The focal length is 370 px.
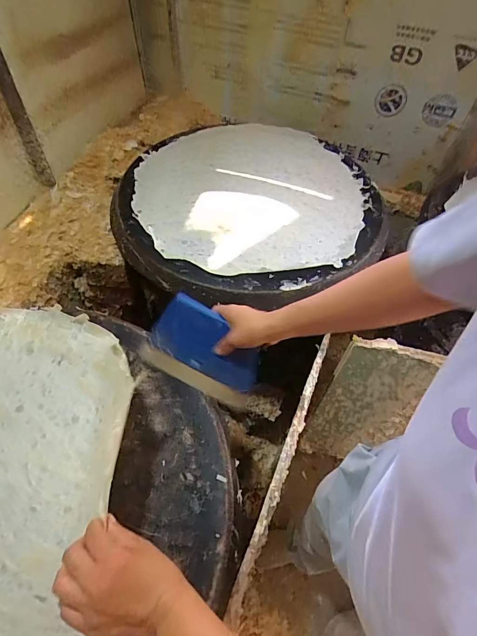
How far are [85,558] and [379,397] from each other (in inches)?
28.30

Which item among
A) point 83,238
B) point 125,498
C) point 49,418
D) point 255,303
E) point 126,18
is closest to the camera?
point 125,498

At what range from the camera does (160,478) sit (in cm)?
49.6

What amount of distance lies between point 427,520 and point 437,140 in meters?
1.18

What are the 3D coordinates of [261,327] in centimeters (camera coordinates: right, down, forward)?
(3.0, 1.3, 48.2)

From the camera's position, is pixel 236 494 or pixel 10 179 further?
pixel 10 179

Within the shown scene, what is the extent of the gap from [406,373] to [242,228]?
459 millimetres

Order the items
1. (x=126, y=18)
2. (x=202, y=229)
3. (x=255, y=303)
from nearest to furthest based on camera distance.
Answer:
(x=255, y=303)
(x=202, y=229)
(x=126, y=18)

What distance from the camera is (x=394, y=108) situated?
107.8 centimetres

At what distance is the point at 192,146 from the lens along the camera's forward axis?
2.880ft

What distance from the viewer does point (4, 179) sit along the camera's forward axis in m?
0.85

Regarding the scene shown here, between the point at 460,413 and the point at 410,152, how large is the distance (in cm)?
117.0

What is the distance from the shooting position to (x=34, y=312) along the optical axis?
2.012 feet

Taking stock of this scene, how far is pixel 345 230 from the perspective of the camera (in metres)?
0.77

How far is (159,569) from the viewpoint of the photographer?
328mm

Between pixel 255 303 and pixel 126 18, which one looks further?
pixel 126 18

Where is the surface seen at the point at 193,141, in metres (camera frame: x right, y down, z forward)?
(-0.110, -0.428, 0.890)

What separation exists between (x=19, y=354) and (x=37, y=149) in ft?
1.83

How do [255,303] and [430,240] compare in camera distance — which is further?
[255,303]

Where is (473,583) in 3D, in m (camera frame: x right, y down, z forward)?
(0.128, 0.145, 0.200)

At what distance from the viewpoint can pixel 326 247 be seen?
742 mm

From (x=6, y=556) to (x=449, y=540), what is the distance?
18.91 inches

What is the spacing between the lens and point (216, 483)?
0.50 metres
